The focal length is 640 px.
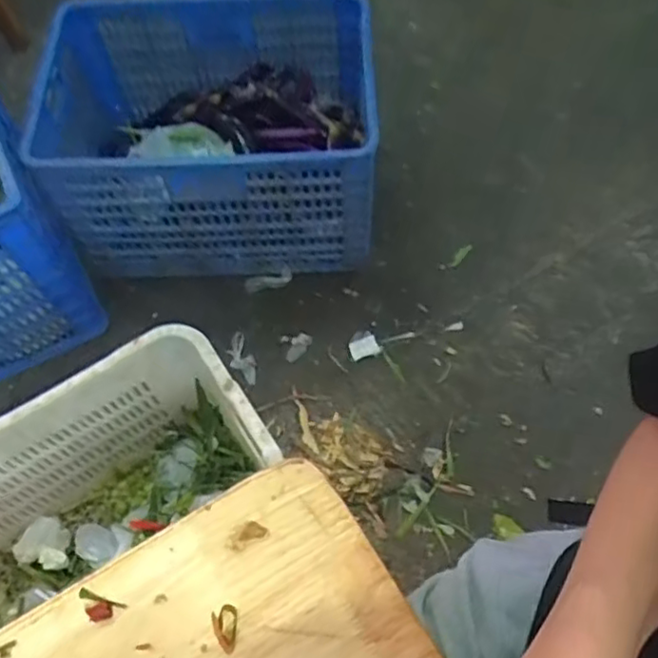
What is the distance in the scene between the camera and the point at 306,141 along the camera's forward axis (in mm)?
1341

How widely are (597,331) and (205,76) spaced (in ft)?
3.22

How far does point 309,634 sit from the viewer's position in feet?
1.19

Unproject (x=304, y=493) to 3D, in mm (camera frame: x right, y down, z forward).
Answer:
(-15, 103, 402)

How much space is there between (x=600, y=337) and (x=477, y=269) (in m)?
0.28

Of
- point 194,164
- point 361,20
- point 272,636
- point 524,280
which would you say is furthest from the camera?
point 524,280

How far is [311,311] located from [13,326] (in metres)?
0.57

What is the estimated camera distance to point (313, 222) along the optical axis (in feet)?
4.08

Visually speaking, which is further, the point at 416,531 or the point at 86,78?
the point at 86,78

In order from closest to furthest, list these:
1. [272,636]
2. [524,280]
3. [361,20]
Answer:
[272,636], [361,20], [524,280]

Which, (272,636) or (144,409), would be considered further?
(144,409)

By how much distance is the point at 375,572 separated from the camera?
1.242 ft

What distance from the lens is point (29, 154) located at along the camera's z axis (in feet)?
3.61

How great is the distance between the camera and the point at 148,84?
142.5 cm

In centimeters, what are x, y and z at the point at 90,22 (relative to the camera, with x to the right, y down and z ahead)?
(-48.3, -62.2, 131.4)

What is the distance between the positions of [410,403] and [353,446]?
139 millimetres

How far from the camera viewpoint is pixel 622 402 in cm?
119.0

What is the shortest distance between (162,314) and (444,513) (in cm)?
72.2

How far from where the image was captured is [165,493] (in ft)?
3.30

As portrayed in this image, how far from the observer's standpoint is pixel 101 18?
1313 mm

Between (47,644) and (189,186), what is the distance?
88.8 centimetres

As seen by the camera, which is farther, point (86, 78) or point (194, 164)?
point (86, 78)

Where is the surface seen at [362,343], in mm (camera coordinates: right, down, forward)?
(68, 30, 1286)
